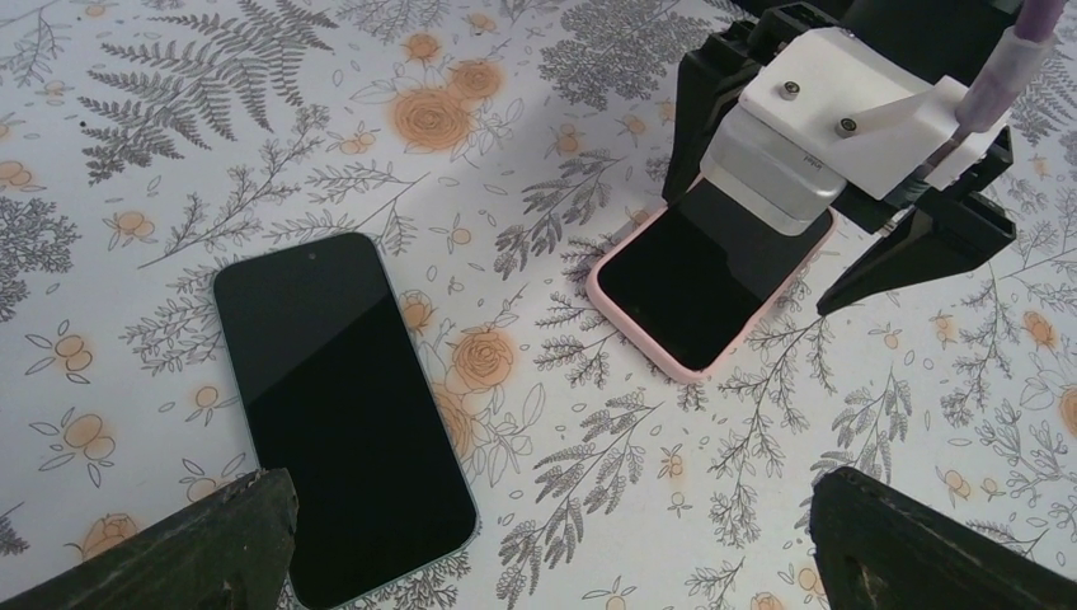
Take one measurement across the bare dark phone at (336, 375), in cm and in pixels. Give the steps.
Actual size ≈ 14.5 cm
Endpoints: (300, 245), (393, 579)
Size in pixels = sqrt((393 - 300)^2 + (579 - 245)^2) = 347 px
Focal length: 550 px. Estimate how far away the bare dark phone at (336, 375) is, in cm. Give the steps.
Depth = focal length * actual size / size in pixels = 550 * 14.5 / 347 = 23.0 cm
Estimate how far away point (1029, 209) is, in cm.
36.6
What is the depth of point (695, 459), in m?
0.25
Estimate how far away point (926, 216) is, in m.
0.22
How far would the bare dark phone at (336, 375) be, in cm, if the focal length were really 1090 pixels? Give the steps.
Depth = focal length * actual size / size in pixels = 1090 * 14.5 / 347 = 45.5 cm
